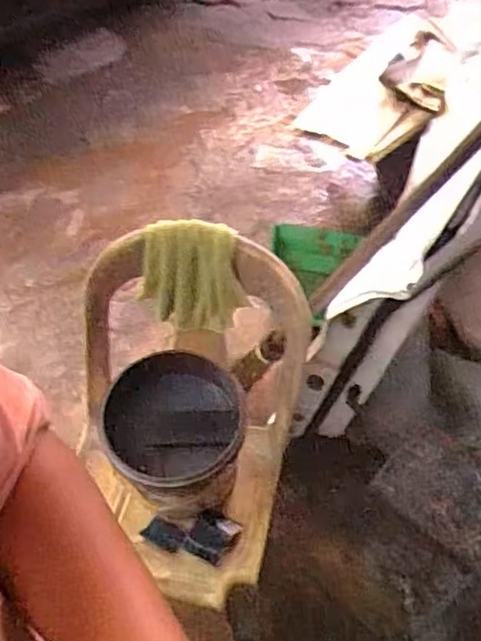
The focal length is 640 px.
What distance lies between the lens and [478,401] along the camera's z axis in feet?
4.82

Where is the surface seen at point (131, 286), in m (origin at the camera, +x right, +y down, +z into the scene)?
(-0.317, -0.099, 1.860)

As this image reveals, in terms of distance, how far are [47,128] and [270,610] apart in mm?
2068

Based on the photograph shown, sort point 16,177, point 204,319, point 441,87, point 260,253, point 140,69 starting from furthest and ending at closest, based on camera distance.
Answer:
point 140,69 > point 16,177 > point 441,87 > point 204,319 > point 260,253

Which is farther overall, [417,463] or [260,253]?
[417,463]

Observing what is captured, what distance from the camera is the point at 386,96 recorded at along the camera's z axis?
1.86 metres

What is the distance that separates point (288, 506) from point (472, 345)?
0.60m

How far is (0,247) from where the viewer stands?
6.773 ft

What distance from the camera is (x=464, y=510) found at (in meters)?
1.12

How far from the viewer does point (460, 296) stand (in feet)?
5.03

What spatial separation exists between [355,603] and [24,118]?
7.069 ft

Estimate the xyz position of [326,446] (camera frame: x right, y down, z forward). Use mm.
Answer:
(204, 301, 1530)

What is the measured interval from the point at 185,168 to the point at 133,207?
0.29 metres

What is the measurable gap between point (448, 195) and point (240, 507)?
62.7 cm

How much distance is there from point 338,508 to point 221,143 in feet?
4.55

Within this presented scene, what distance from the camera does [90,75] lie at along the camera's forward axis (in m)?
2.70

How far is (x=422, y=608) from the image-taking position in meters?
1.40

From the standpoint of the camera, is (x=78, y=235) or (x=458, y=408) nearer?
(x=458, y=408)

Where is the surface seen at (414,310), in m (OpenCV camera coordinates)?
(0.282, -0.015, 1.040)

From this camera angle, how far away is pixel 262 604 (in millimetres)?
1446

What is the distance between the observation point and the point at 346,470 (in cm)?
151.7

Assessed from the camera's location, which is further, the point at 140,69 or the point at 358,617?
the point at 140,69

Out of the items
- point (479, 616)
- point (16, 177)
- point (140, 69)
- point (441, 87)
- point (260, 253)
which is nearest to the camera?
point (260, 253)
